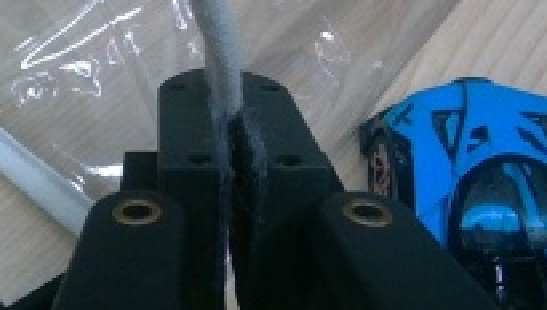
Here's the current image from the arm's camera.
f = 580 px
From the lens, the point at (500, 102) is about 180 millimetres away.
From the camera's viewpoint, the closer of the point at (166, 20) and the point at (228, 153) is the point at (228, 153).
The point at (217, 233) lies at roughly 84 millimetres from the camera.
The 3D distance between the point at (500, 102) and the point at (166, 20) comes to 110 millimetres.
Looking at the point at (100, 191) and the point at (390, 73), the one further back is the point at (390, 73).
